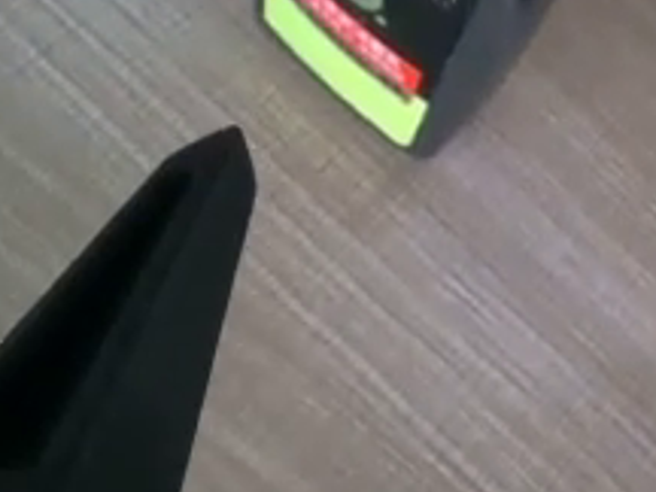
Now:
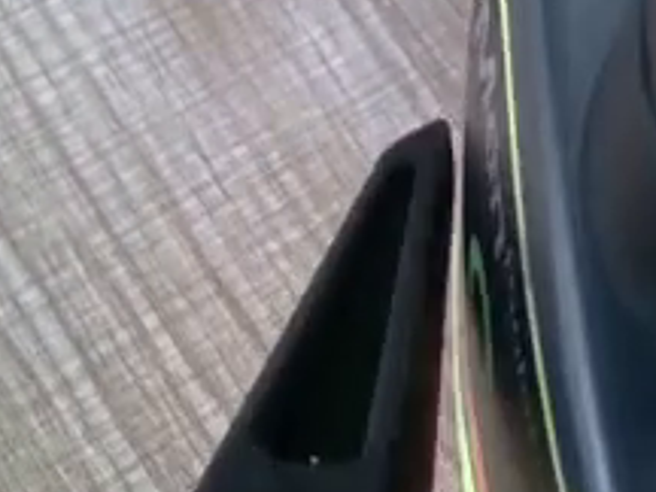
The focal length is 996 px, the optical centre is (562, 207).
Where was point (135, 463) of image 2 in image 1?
[82, 99]
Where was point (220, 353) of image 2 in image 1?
[118, 38]
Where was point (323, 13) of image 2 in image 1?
out of view
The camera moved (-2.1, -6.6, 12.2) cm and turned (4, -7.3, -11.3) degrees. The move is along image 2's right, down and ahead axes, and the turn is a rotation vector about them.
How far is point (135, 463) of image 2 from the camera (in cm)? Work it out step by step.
Match in image 1: (82, 99)
Lens distortion: small
Corrected for the turn = (82, 99) rotated by (-4, 7.3, 11.3) degrees = (254, 98)
Disparity in y = 98 - 463 = -365 px
Pixels from centre = 98 - 207 = -109 px
Depth = (focal length * move down - pixels from centre * move ahead) / disparity = (996 * (-6.6) - (-109) * 12.2) / (-365) = (-6573.6 - (-1329.8)) / (-365) = -5243.8 / (-365) = 14.4 cm
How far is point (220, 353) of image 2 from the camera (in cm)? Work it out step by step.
Match in image 1: (118, 38)
Lens distortion: small
Corrected for the turn = (118, 38) rotated by (-4, 7.3, 11.3) degrees = (298, 48)
Disparity in y = 48 - 353 = -305 px
Pixels from centre = 48 - 207 = -159 px
Depth = (focal length * move down - pixels from centre * move ahead) / disparity = (996 * (-6.6) - (-159) * 12.2) / (-305) = (-6573.6 - (-1939.8)) / (-305) = -4633.8 / (-305) = 15.2 cm
